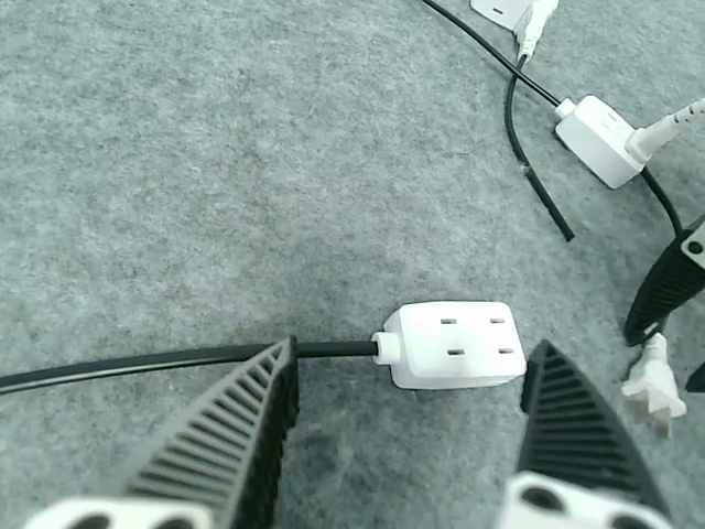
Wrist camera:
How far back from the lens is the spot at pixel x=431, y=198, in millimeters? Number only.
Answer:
235
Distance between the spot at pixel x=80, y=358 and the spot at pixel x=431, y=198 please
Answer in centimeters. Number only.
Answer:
15.8
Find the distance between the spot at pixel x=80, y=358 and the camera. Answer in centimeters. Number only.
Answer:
15.8
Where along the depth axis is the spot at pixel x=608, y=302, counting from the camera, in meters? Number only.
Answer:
0.239
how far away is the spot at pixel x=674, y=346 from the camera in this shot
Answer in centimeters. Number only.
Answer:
23.9
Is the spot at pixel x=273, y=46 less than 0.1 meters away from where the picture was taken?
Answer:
no
